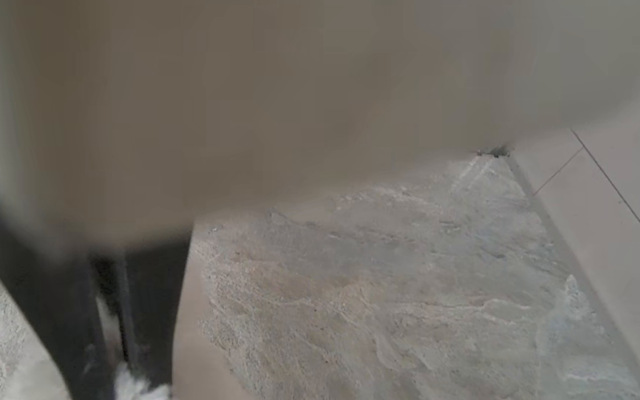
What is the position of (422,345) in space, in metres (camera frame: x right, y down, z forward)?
(0.098, 0.144, 0.549)

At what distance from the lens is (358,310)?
54.5 centimetres

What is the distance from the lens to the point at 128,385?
0.289ft

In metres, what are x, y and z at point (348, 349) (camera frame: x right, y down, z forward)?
(0.024, 0.141, 0.509)

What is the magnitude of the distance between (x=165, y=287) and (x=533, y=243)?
0.706m

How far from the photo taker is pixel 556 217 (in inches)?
31.48

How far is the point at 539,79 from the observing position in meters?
0.055

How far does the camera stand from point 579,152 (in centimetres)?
78.9

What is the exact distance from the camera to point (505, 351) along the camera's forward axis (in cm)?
59.1

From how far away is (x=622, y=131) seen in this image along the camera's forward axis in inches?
29.20

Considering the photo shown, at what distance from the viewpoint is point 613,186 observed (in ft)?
2.437

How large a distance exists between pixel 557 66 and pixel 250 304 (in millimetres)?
461

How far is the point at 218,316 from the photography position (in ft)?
1.539

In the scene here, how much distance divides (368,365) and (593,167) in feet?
1.421

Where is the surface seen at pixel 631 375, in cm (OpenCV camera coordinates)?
(32.4, 18.4, 64.3)

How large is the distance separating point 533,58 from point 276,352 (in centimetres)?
44.8

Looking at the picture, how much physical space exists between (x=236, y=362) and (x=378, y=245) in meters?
0.239

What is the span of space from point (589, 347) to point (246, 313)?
1.300 ft
